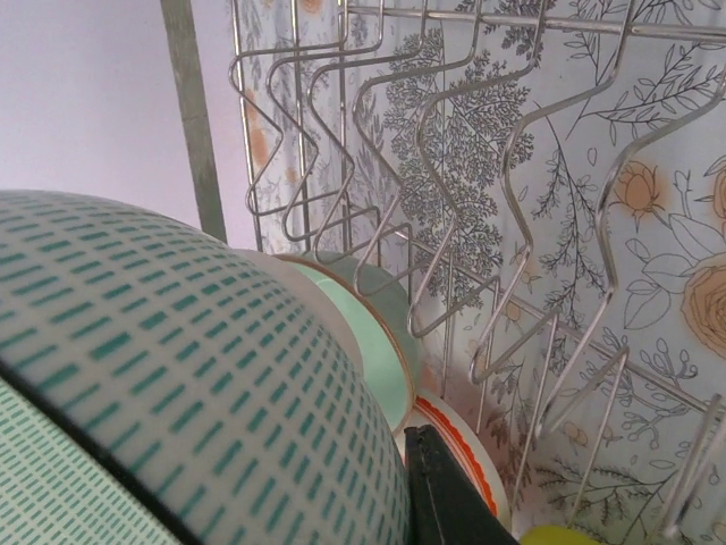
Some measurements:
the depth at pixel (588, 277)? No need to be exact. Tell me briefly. The camera is 8 inches from pixel (588, 277).
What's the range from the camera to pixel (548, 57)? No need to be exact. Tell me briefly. Estimated at 8 inches.
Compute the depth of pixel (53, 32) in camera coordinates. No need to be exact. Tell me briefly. I'd estimate 15 inches.
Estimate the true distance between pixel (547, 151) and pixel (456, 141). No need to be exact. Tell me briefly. Looks like 2 inches.
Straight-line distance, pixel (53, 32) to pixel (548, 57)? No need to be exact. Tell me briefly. Looks like 15 inches.
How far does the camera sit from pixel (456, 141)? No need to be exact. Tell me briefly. Somewhere near 10 inches.
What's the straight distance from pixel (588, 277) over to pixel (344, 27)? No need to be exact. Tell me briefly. It's about 8 inches.
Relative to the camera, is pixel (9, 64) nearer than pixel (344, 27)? No
